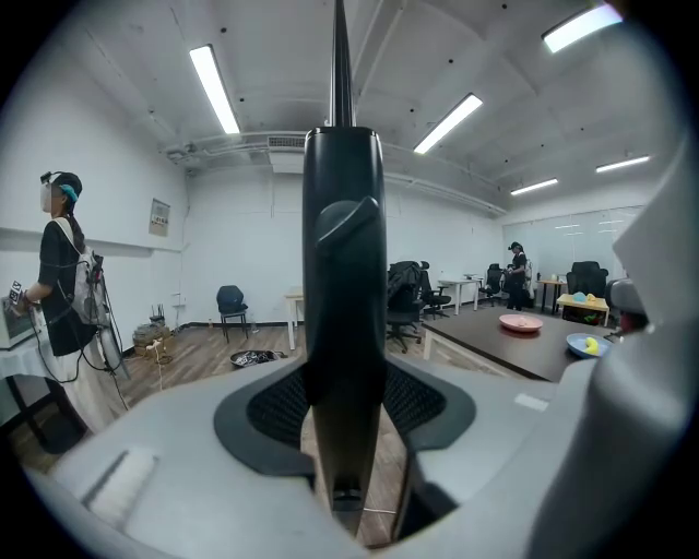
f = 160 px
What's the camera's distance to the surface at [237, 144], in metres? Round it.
2.04 m
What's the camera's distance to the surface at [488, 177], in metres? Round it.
3.58 m
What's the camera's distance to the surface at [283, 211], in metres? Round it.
2.88 m
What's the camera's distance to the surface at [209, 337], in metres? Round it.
2.16 m
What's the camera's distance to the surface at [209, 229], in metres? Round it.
2.54 m
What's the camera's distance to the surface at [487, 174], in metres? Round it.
3.45 m
